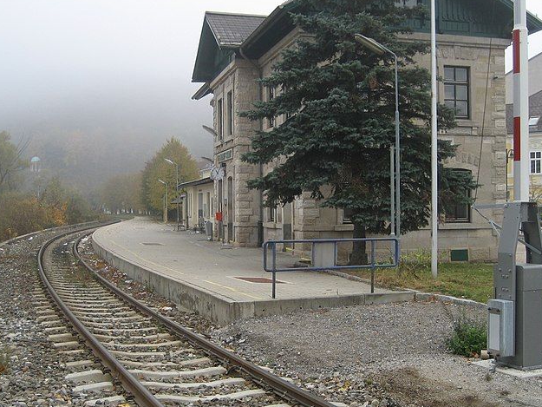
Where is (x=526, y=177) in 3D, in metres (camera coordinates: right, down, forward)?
(3.20, -0.33, 8.24)

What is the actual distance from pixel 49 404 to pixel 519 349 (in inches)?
205

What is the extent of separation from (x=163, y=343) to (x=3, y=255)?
19.8 metres

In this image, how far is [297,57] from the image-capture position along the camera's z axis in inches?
710

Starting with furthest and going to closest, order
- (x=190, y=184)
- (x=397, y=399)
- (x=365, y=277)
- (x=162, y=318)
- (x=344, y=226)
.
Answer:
(x=190, y=184) → (x=344, y=226) → (x=365, y=277) → (x=162, y=318) → (x=397, y=399)

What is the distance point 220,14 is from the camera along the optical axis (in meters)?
31.7

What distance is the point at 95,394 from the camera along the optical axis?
7033 mm

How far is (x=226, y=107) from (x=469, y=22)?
38.6ft

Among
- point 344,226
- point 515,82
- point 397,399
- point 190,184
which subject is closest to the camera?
point 397,399

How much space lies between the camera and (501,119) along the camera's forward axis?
24477 millimetres

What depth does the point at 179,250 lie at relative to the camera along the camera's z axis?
90.4 ft

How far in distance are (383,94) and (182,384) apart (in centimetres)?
1267

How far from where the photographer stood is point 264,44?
2634cm

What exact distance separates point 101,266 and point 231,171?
8726 mm

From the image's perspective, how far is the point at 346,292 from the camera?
13.4 meters

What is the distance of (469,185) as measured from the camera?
1826cm

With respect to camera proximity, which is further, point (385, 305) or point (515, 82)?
point (385, 305)

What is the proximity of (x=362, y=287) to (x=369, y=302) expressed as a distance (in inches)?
60.5

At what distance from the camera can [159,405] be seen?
6.18 meters

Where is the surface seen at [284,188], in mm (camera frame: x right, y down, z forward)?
(355, -403, 17973)

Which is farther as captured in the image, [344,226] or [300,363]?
[344,226]

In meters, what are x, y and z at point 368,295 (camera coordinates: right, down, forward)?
(1.88, 1.77, 12.64)

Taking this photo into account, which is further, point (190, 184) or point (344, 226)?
point (190, 184)
